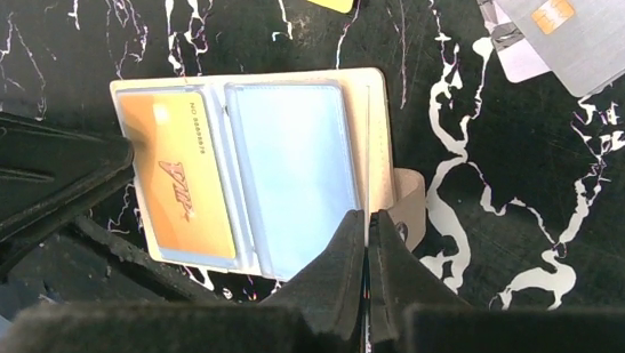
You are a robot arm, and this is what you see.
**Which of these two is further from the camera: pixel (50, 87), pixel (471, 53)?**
Out of pixel (50, 87) and pixel (471, 53), the one further from the camera is pixel (50, 87).

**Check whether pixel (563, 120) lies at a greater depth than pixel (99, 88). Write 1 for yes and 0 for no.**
0

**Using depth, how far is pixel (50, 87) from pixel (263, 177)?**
The distance separating pixel (50, 87) and pixel (263, 177) is roughly 15.9 centimeters.

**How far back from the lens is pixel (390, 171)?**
Pixel (390, 171) is at a depth of 19.4 centimeters.

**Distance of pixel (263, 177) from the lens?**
Pixel (263, 177) is at a depth of 22.9 centimeters.

